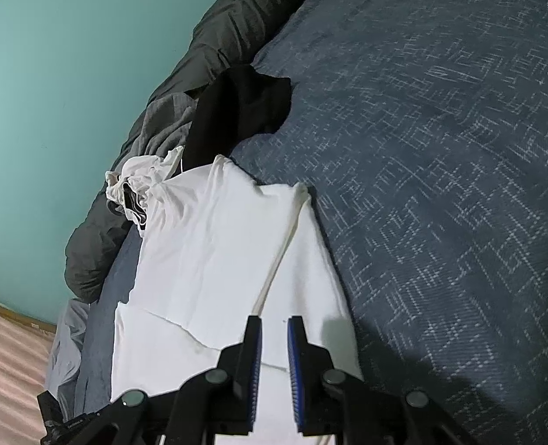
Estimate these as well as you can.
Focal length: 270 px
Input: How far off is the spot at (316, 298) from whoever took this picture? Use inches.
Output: 6.0
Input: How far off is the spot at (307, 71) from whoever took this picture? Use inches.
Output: 13.1
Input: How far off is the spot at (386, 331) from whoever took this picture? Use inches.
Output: 4.4
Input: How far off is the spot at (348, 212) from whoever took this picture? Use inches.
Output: 6.8
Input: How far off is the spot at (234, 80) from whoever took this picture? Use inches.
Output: 13.5
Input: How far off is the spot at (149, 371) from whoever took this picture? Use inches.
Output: 11.5
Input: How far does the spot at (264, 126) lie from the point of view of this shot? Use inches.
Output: 13.3
